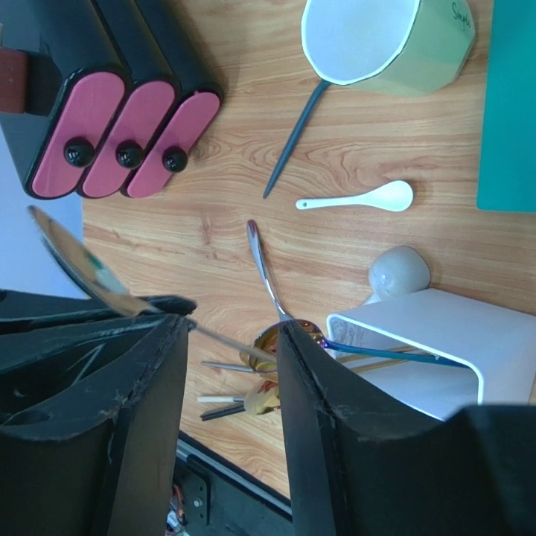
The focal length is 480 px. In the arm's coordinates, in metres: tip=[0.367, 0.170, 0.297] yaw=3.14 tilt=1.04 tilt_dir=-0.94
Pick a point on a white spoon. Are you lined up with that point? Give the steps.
White spoon: at (359, 201)
Going straight down, the gripper lands at: (514, 256)
Offset right in the picture ≈ -0.125 m
Offset up in the picture ≈ 0.042 m
Picture right, in the arm's axes = (cos(yaw), sin(yaw)) = (cos(3.14), sin(3.14)) = (-1.000, 0.002)
Picture up, in the arm's axes = (-sin(yaw), cos(yaw)) = (-0.002, -1.000)
Move = offset right × picture right + offset up × picture up = -0.125 × (-1.000, 0.002) + 0.042 × (-0.002, -1.000) = (0.125, -0.042) m
Goal = tip + move = (0.367, 0.170) + (0.125, -0.042) = (0.492, 0.128) m
Length of the move = √(0.125² + (-0.042)²) = 0.132 m
Lined up (within 0.02 m)? 0.132 ≥ 0.02, so no
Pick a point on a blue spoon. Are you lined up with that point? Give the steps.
Blue spoon: at (293, 135)
Going straight down, the gripper lands at: (514, 256)
Offset right in the picture ≈ -0.196 m
Offset up in the picture ≈ 0.108 m
Picture right, in the arm's axes = (cos(yaw), sin(yaw)) = (cos(3.14), sin(3.14)) = (-1.000, 0.002)
Picture up, in the arm's axes = (-sin(yaw), cos(yaw)) = (-0.002, -1.000)
Move = offset right × picture right + offset up × picture up = -0.196 × (-1.000, 0.002) + 0.108 × (-0.002, -1.000) = (0.196, -0.108) m
Goal = tip + move = (0.367, 0.170) + (0.196, -0.108) = (0.563, 0.062) m
Length of the move = √(0.196² + (-0.108)²) = 0.224 m
Lined up (within 0.02 m)? 0.224 ≥ 0.02, so no
